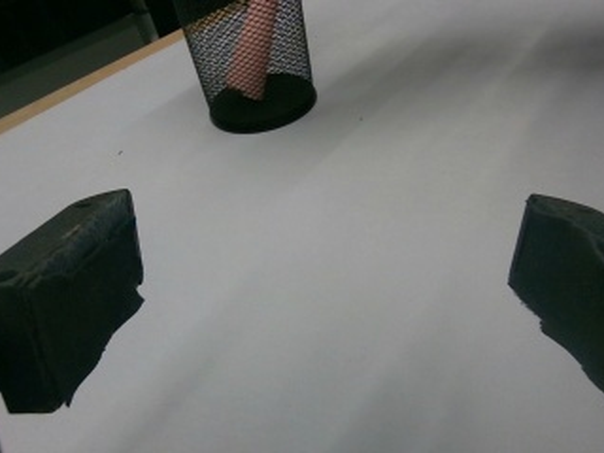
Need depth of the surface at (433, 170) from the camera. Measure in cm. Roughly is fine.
The camera is 23 cm from the surface at (433, 170).
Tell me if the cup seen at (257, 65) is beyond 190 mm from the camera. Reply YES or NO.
YES
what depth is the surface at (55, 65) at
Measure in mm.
Its depth is about 1519 mm.
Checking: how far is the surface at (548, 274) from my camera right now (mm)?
80 mm, roughly.
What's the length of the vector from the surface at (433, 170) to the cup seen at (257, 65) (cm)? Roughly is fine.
Around 13 cm, point to point.
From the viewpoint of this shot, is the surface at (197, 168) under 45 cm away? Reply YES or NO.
YES
